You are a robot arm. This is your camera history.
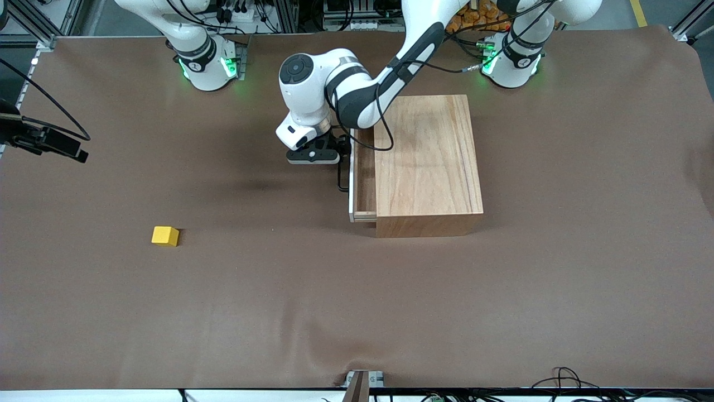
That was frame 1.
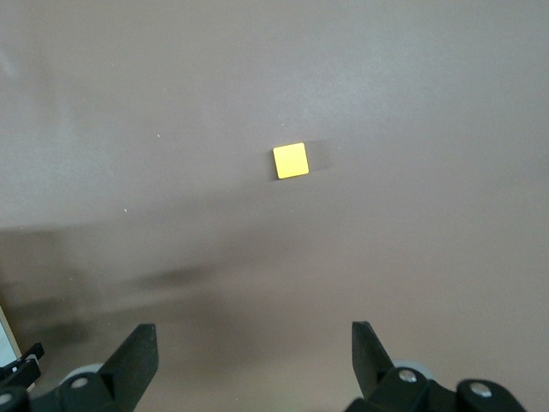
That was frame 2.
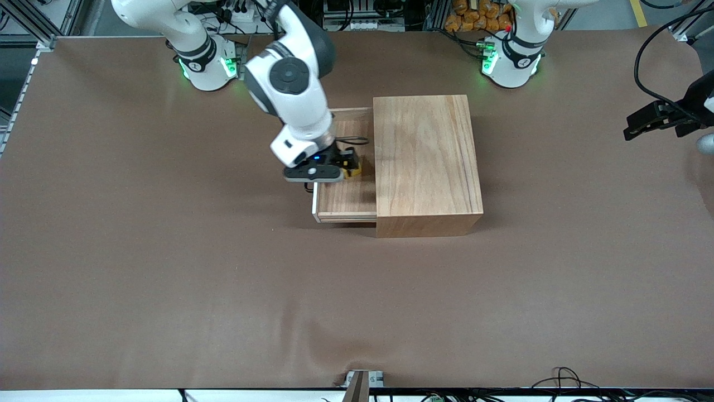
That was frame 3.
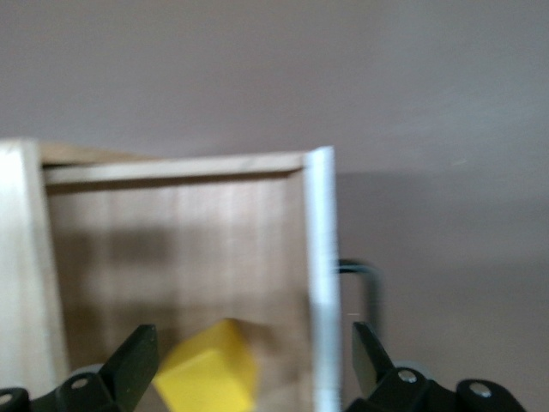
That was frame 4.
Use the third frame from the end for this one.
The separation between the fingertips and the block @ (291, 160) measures 396 millimeters.
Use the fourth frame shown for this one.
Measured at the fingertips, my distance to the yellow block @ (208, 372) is 46 millimeters.
